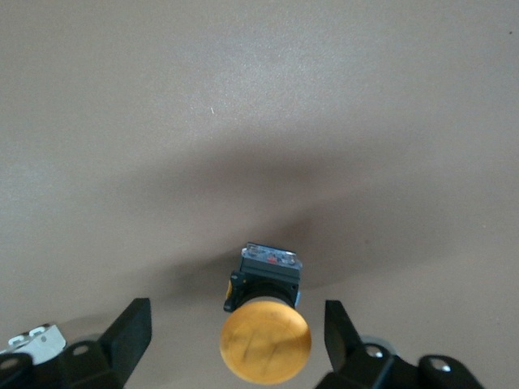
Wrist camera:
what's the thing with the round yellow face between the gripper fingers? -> It looks like a push button with a yellow cap and a dark body.
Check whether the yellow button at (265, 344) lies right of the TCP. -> yes
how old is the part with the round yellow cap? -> Can't tell its age from a photo.
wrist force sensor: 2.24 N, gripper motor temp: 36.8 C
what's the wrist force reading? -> The wrist force sensor reads 2.24 N.
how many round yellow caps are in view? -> There's one round yellow cap.
